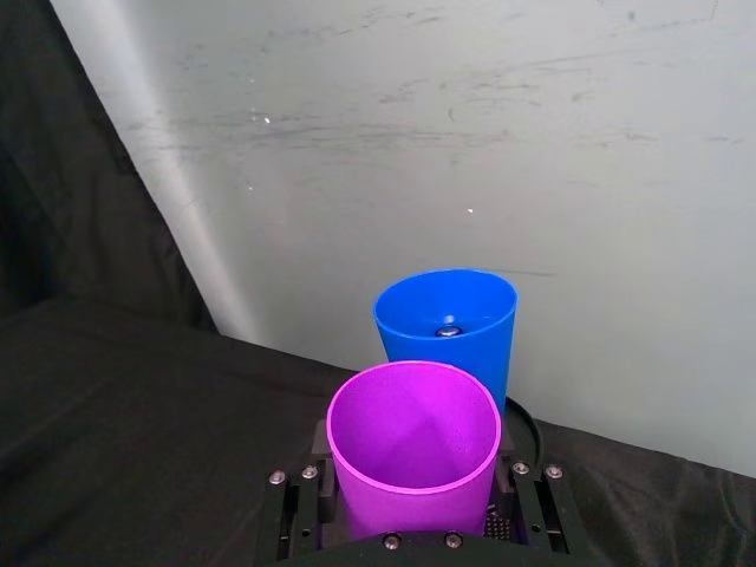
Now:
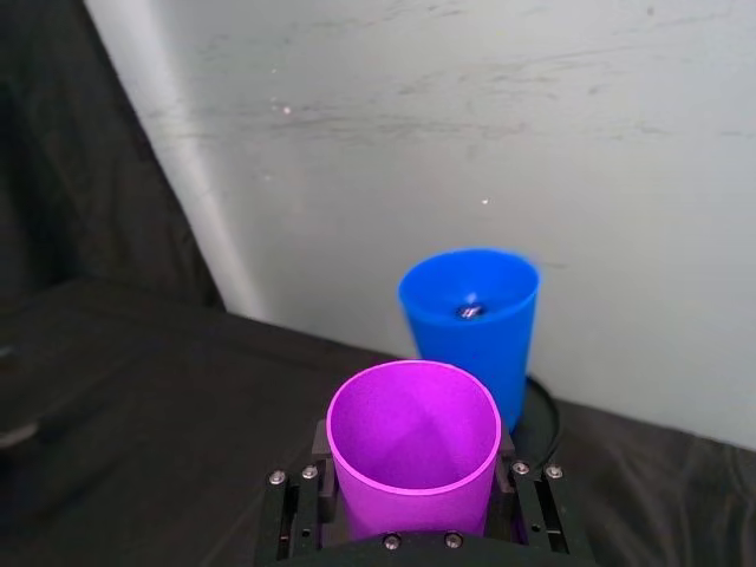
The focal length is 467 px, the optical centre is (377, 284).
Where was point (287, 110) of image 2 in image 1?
[267, 120]
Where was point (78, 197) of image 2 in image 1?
[56, 214]
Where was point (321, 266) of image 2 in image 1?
[308, 277]
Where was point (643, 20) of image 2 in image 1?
[623, 25]
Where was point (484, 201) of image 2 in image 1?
[468, 210]
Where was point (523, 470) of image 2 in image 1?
on the gripper
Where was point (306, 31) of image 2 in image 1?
[283, 40]
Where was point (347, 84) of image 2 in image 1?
[327, 93]
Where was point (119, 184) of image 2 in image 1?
[98, 199]
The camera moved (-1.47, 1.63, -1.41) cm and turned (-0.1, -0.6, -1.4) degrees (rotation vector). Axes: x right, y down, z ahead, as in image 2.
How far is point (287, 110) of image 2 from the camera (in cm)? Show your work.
Match in image 1: (267, 120)
Lens distortion: small
With the camera's turn undone = (267, 120) rotated by (0.1, 0.6, 1.4) degrees = (276, 117)
Shift in x = 276 - 287 = -11 px
Pixels from centre = 276 - 377 = -101 px
Depth = (focal length * move right - pixels from centre * move ahead) / shift = (467 * (-1.47) - (-101) * (-1.41)) / (-11) = (-686.49 - 142.41) / (-11) = -828.9 / (-11) = 75.4 cm
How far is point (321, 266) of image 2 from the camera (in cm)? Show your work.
Match in image 1: (308, 277)
Lens distortion: small
With the camera's turn undone = (308, 277) rotated by (0.1, 0.6, 1.4) degrees = (313, 275)
Shift in y = 275 - 266 = 9 px, too small to triangulate
Estimated depth ≈ 89.2 cm
